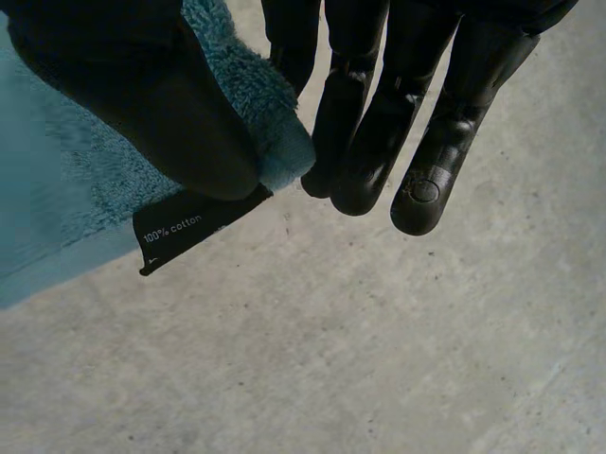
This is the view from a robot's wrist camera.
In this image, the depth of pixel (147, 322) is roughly fifty-six centimetres.
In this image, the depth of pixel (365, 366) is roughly seventy-one centimetres.
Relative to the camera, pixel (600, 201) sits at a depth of ninety-one centimetres.
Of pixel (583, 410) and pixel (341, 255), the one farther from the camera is pixel (583, 410).
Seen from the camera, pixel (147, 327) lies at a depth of fifty-six centimetres.
